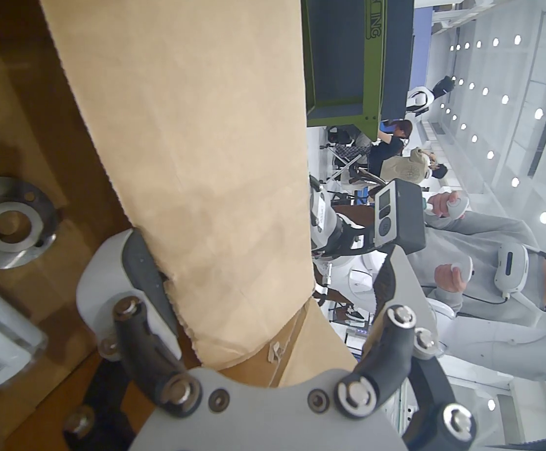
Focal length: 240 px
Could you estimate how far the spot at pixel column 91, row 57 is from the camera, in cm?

7.2 centimeters

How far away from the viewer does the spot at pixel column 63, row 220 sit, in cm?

16.3 centimeters

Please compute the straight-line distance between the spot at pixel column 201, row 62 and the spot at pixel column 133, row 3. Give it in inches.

1.1 inches

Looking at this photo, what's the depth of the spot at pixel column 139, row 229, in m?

0.097 meters

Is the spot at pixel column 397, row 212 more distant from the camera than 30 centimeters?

nope

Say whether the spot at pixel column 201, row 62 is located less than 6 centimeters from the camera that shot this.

nope

